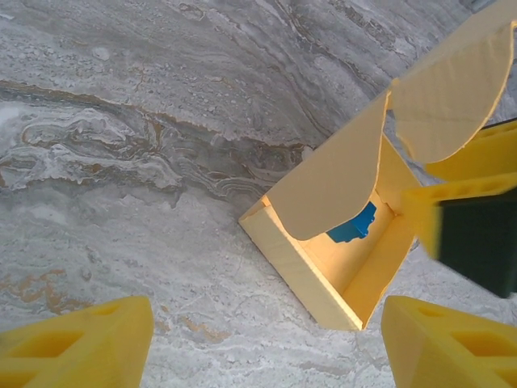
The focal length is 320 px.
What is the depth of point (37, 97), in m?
0.186
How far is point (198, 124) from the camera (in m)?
0.237
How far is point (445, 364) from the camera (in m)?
0.062
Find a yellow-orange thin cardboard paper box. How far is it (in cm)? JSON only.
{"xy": [442, 103], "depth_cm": 9.7}
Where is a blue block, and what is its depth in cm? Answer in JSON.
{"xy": [354, 228], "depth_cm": 24.3}
